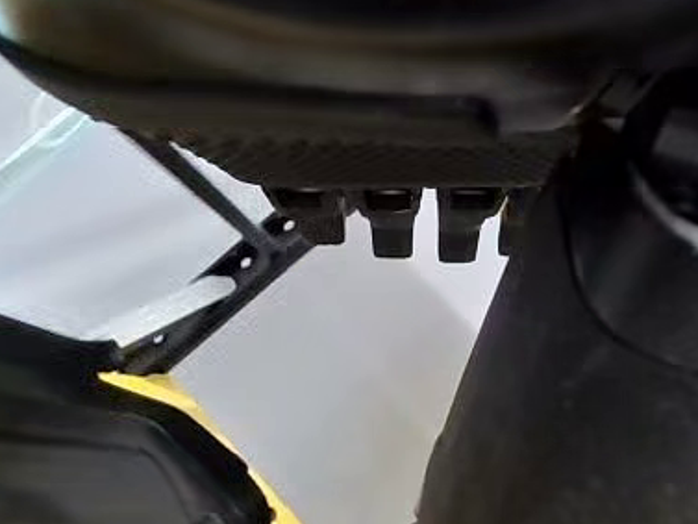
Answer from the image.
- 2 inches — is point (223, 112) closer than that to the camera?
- no
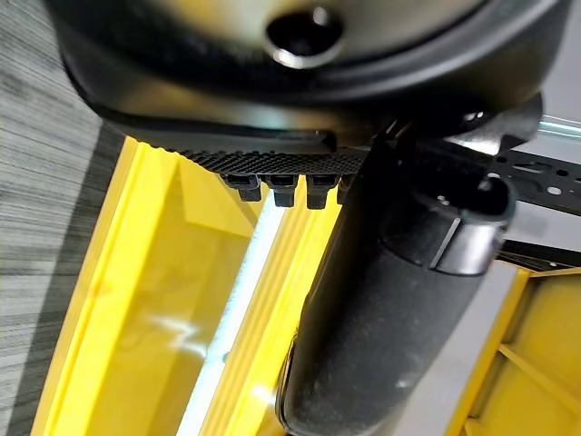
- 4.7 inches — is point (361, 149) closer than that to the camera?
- yes
